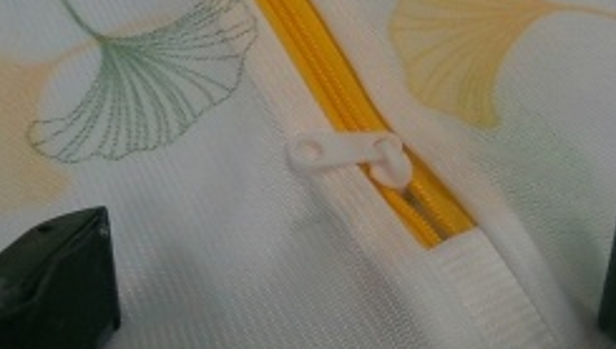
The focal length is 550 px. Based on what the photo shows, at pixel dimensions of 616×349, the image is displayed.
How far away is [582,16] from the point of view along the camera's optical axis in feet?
0.422

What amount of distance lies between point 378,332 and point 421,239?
1.9cm

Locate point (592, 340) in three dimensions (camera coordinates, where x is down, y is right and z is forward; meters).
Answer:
(0.026, 0.045, 0.085)

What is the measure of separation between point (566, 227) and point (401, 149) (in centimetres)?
3.5

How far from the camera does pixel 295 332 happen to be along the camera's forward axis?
0.084 meters

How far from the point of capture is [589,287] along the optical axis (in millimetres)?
91

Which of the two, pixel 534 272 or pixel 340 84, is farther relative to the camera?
pixel 340 84

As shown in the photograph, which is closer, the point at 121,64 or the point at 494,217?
the point at 494,217

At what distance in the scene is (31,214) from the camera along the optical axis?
109 millimetres

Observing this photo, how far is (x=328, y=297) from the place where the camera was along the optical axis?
0.305 feet

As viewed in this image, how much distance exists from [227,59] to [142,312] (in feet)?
0.196

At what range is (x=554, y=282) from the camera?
0.096 m

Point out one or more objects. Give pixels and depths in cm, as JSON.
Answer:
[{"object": "white plastic slider", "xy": [350, 154], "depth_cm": 10.9}, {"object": "zipper", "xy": [308, 41], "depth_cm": 12.4}]

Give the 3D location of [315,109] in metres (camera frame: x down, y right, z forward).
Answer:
(-0.014, 0.002, 0.116)

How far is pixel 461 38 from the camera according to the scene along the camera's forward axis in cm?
12.5

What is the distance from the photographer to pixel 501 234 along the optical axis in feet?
0.324

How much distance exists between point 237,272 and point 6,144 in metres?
0.058
